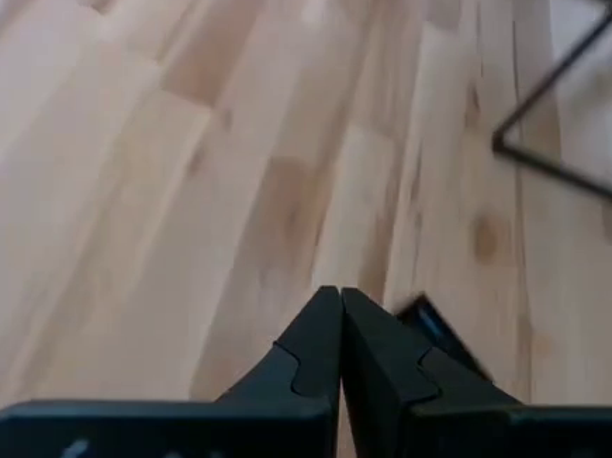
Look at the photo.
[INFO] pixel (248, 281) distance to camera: 24.7 cm
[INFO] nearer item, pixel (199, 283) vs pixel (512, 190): pixel (199, 283)
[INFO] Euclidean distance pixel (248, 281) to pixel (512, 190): 21.0 cm
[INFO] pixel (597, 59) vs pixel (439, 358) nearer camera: pixel (439, 358)
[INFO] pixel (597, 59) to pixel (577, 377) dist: 33.7 cm
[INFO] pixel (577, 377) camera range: 27.5 cm
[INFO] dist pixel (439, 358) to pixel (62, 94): 27.7 cm
